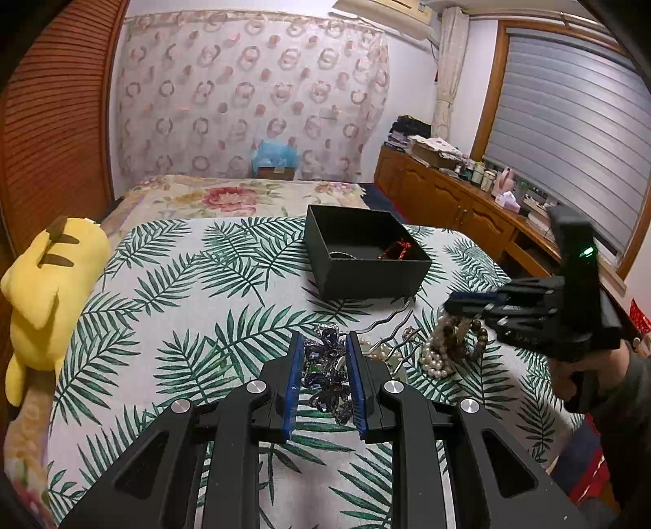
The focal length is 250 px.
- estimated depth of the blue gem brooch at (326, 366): 117 mm
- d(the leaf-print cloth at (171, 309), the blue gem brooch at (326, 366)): 192 mm
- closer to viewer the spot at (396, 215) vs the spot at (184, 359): The spot at (184, 359)
